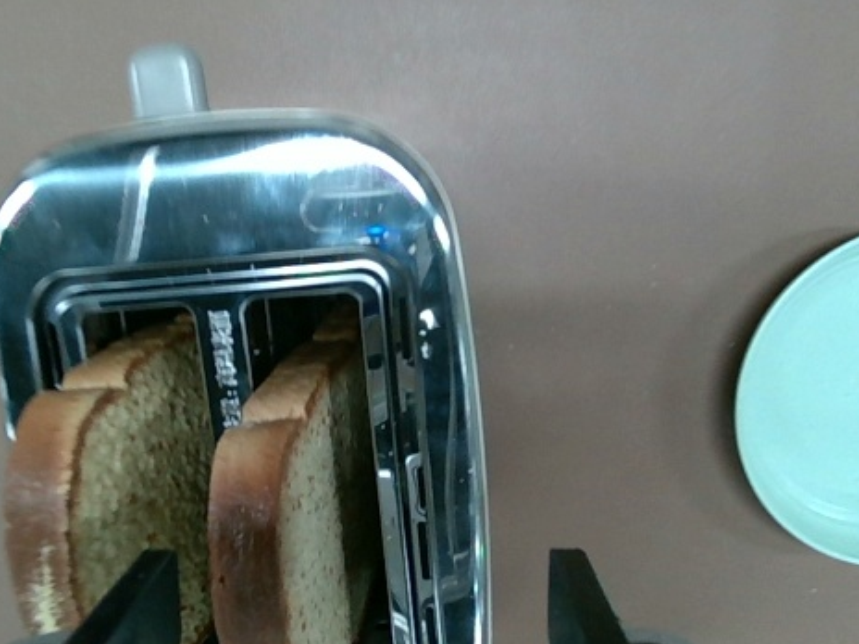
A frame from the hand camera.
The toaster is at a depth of 216 mm.
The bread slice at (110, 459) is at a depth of 204 mm.
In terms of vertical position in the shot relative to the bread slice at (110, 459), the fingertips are further down.
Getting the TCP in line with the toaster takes 40 mm left and 81 mm up.
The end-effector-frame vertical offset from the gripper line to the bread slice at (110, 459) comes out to 13 mm up.
